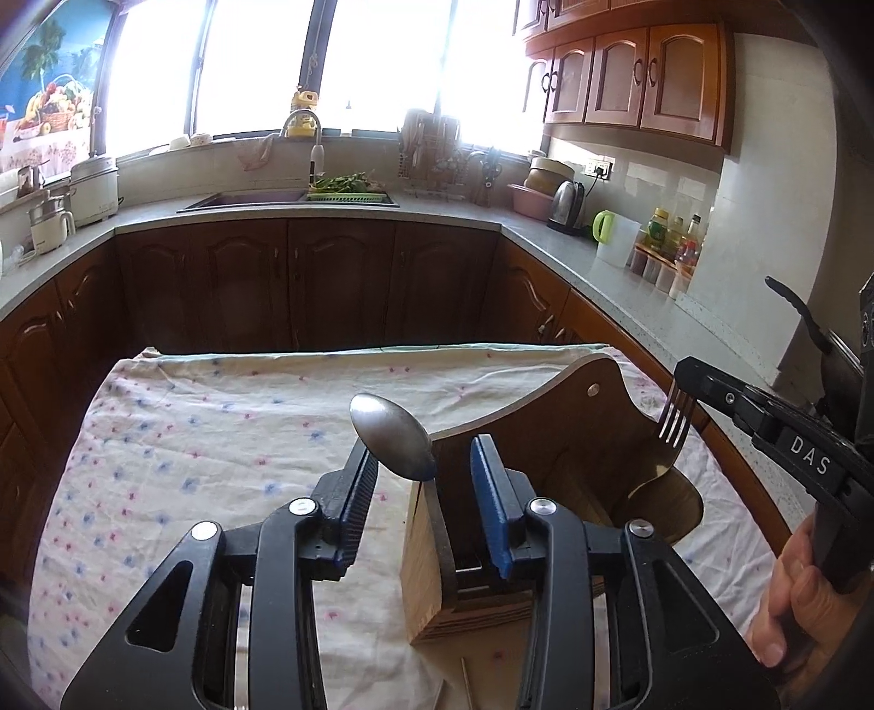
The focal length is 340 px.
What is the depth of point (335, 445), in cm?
29.6
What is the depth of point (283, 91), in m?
1.195
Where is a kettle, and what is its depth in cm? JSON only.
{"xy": [565, 205], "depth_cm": 114.0}
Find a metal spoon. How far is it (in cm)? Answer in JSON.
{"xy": [391, 437], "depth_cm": 9.6}
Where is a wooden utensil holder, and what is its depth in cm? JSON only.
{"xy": [568, 437], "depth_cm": 14.1}
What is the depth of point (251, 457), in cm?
26.6
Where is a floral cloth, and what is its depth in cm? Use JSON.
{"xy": [218, 437], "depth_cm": 27.5}
